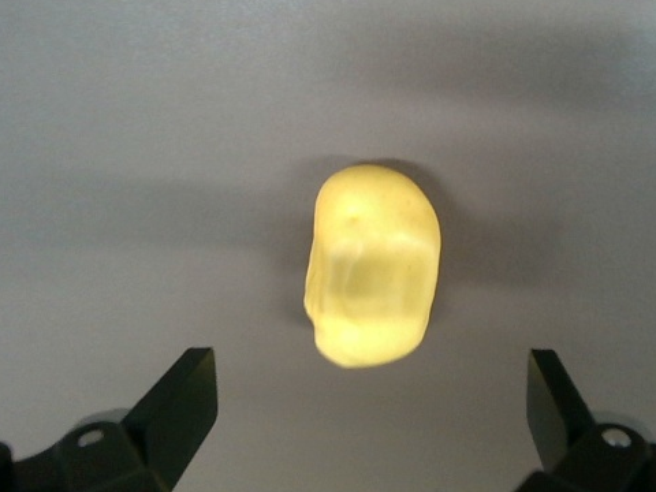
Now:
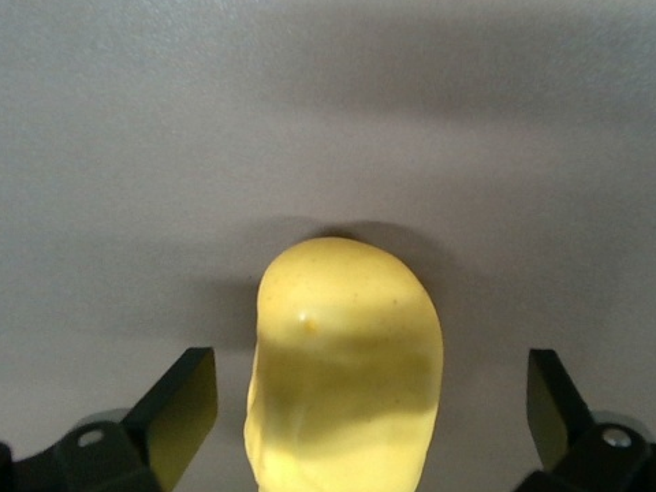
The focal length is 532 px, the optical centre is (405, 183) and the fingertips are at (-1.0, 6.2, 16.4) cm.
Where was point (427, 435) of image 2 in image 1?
[430, 305]
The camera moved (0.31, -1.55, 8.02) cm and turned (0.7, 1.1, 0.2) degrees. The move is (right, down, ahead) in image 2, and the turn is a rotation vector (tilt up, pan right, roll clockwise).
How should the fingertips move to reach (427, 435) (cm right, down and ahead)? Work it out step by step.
Same point in image 1: (430, 305)
Lens distortion: small
Without the rotation = (430, 305) rotated by (-0.7, -1.1, -0.2) degrees = (420, 312)
Parallax in y = 312 - 435 = -123 px
Pixels from centre = 312 - 183 = 129 px
Depth = (focal length * move down - pixels from centre * move ahead) / parallax = (532 * (-1.55) - 129 * 8.02) / (-123) = (-824.6 - 1034.58) / (-123) = -1859.18 / (-123) = 15.1 cm
Right of the camera = (x - centre x) * depth / focal length = (427 - 405) * 15.1 / 532 = 0.6 cm
Down from the camera = (y - centre y) * depth / focal length = (435 - 183) * 15.1 / 532 = 7.2 cm
From the fingertips = (right, down, depth) - fingertips = (0.6, 7.2, 15.1) - (-1.0, 6.2, 16.4) = (1.6, 1.0, -1.3) cm
Is that point where the fingertips would close? yes
